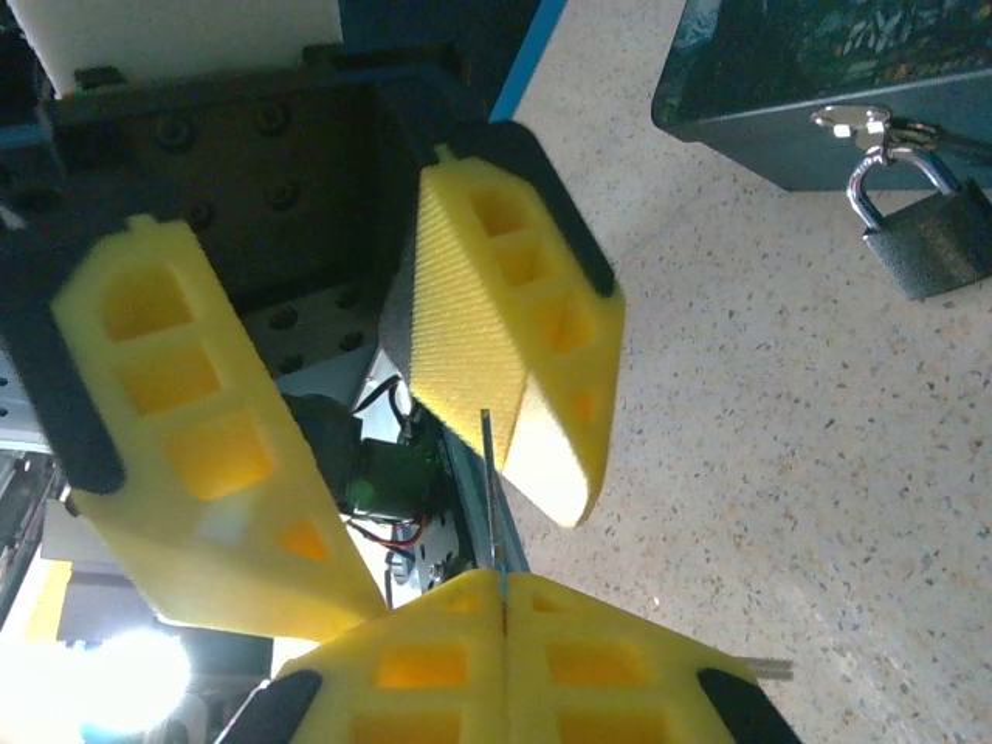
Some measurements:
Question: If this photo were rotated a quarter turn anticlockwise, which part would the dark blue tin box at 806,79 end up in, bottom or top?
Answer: top

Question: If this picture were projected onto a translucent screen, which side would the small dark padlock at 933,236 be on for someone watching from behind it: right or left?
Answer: left

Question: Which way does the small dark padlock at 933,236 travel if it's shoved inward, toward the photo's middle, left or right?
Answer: left

